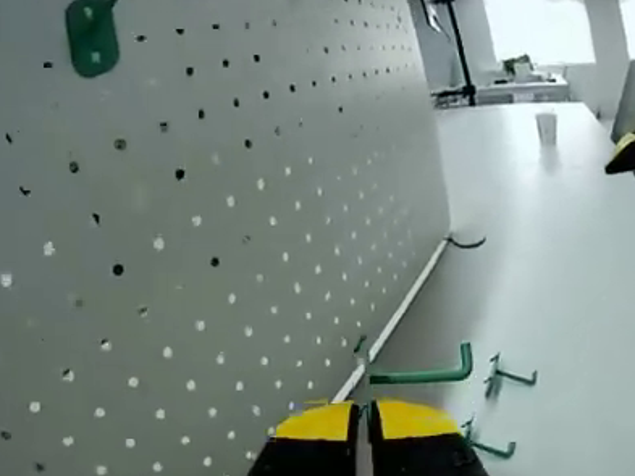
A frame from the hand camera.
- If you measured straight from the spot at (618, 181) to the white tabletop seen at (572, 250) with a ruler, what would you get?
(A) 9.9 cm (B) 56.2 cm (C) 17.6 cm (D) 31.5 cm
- D
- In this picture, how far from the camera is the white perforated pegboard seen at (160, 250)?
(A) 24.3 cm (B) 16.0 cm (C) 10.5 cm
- B
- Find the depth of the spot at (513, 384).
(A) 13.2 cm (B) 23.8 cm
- B
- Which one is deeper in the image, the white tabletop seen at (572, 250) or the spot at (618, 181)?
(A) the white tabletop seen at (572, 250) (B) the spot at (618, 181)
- B
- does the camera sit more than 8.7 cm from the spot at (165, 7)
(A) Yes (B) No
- A
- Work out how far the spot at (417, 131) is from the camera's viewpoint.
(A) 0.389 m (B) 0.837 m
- A
